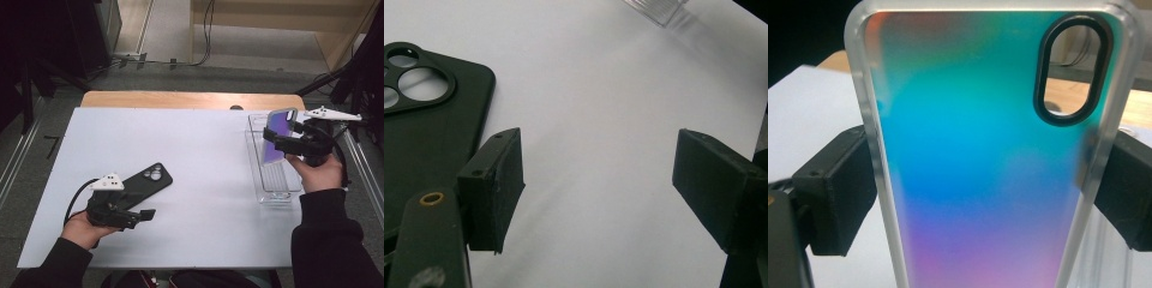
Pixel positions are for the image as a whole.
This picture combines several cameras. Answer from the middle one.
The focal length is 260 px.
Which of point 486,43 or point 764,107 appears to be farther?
point 764,107

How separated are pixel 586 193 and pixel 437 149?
0.097m

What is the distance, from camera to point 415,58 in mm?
183

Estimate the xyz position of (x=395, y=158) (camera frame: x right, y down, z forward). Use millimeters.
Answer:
(-98, 8, 138)

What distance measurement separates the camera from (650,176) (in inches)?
8.06

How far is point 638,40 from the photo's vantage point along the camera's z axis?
0.299 m

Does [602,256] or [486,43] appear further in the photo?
[486,43]

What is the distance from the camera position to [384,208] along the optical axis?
12.5cm

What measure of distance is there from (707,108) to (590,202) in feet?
0.590

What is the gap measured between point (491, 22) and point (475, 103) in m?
0.105

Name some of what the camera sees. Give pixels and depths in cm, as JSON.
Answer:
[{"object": "black phone case", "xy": [384, 138], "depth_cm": 14.2}]

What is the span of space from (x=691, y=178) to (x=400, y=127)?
0.155 meters

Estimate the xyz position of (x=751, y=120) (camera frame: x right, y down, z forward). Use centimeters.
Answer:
(19.7, -2.6, 29.2)

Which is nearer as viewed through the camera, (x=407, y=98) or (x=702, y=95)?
(x=407, y=98)

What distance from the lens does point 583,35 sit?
27.0 centimetres

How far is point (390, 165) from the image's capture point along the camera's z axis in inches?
5.35

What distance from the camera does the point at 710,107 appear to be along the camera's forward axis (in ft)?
0.914

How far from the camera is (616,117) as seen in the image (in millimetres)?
225
